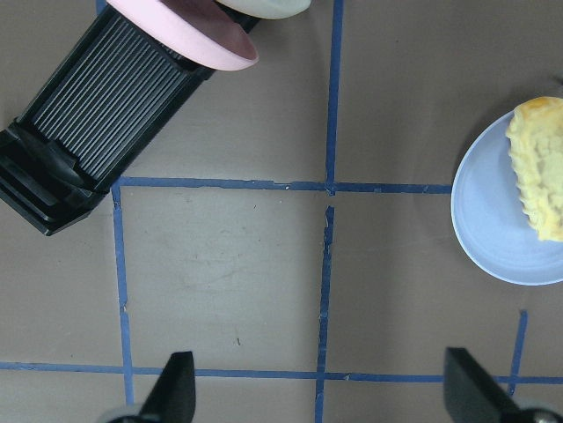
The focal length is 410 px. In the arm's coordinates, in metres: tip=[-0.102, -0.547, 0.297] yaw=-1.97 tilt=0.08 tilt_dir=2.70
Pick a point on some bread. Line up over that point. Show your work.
Bread: at (538, 168)
Where the gripper would land: (297, 212)
Offset right in the picture ≈ 0.236 m
Offset up in the picture ≈ 0.048 m
Picture right, in the arm's axes = (cos(yaw), sin(yaw)) = (cos(-1.97), sin(-1.97)) = (-0.389, -0.921)
Picture up, in the arm's axes = (-sin(yaw), cos(yaw)) = (0.921, -0.389)
Move = offset right × picture right + offset up × picture up = 0.236 × (-0.389, -0.921) + 0.048 × (0.921, -0.389) = (-0.048, -0.236) m
Goal = tip + move = (-0.102, -0.547) + (-0.048, -0.236) = (-0.150, -0.783) m
Length of the move = √((-0.048)² + (-0.236)²) = 0.241 m
Lined up to begin with (within 0.02 m)? 0.241 ≥ 0.02, so no
